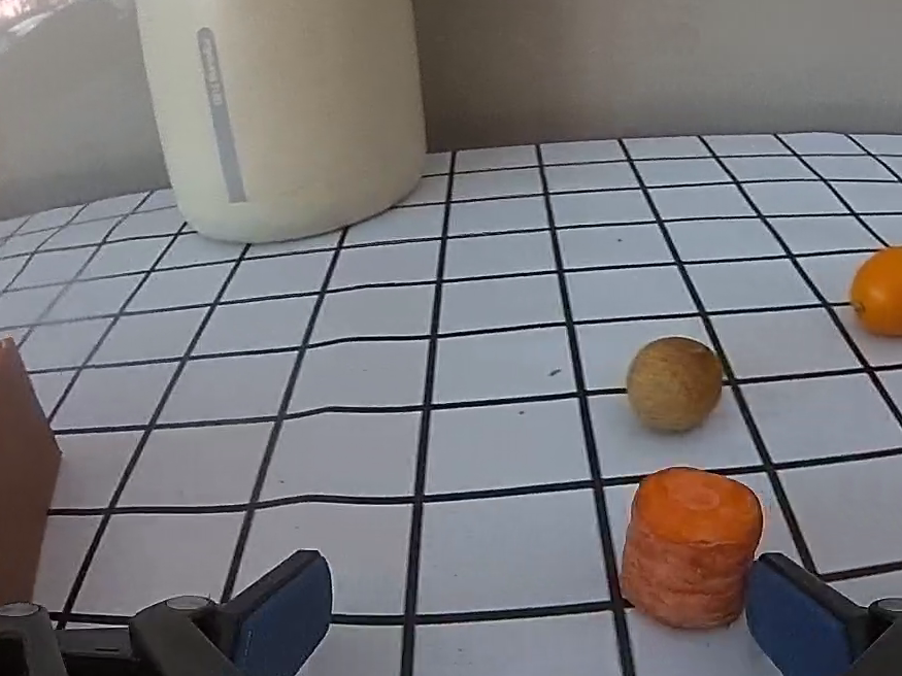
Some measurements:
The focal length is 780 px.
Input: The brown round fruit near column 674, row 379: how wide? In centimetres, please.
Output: 2.6 cm
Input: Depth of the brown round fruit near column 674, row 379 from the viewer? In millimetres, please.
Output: 204 mm
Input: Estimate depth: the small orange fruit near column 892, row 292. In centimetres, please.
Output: 23.6 cm
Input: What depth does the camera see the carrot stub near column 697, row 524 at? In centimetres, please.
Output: 14.0 cm
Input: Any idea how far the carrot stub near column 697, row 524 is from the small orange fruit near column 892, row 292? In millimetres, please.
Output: 141 mm
